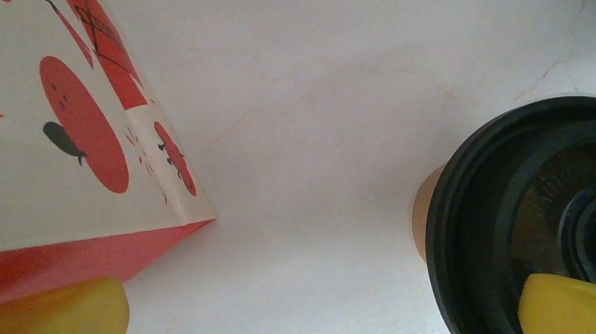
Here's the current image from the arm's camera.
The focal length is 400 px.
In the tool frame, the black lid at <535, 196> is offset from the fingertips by 2.3 inches to the right, 0.6 inches up and 0.8 inches forward.
